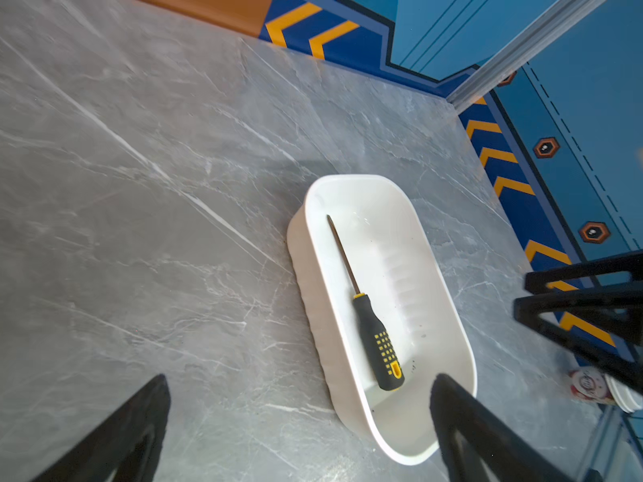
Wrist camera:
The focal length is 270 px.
So how far away from us is the surface at (110, 323) in this picture? (Unit: cm) Answer: 19.1 centimeters
How far from the camera would you say the surface at (518, 147) is? (Unit: cm) Answer: 69.4 centimeters
Could you work out the distance between the surface at (253, 384) and the surface at (110, 323)? (Unit: cm) Answer: 12.2 centimeters
From this vantage point, how far off is the surface at (451, 198)? (Unit: cm) Answer: 54.8 centimeters
How far is the surface at (518, 147) away from the surface at (451, 198)? (Unit: cm) Answer: 30.3 centimeters
how much farther is the surface at (537, 221) compared to the surface at (421, 128)
(Unit: cm) Answer: 9.8 centimeters
